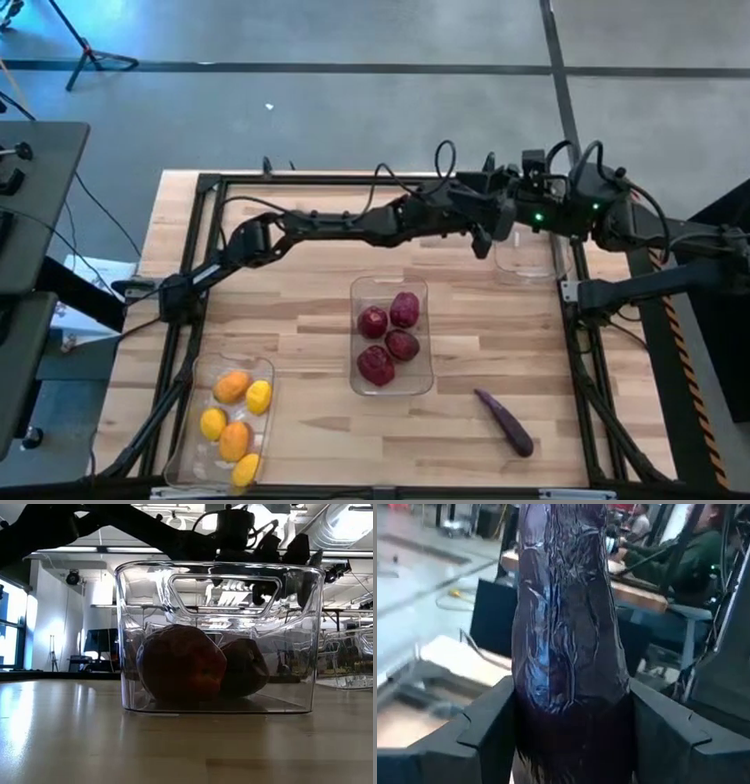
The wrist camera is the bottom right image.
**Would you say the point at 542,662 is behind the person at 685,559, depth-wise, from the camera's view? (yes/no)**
No.

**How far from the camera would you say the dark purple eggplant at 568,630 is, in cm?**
~8.5 cm.

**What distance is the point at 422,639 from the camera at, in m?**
~2.013 m.

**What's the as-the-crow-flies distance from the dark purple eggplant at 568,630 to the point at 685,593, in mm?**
~1520 mm.

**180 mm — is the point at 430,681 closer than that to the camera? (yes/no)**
No.

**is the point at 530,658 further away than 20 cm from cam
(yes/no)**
No.

